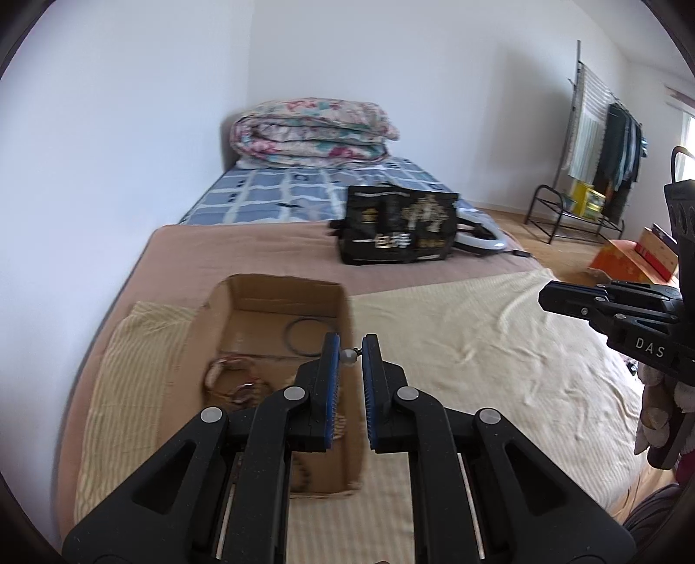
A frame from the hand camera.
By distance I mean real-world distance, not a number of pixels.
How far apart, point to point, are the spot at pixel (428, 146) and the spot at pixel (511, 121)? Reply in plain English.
Roughly 76.1 centimeters.
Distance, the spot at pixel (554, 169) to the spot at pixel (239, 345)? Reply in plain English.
~271.2 centimeters
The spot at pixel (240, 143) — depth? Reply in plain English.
Around 96.5 centimeters.
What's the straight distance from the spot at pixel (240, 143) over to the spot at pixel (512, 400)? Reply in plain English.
My estimate is 119.7 centimeters.
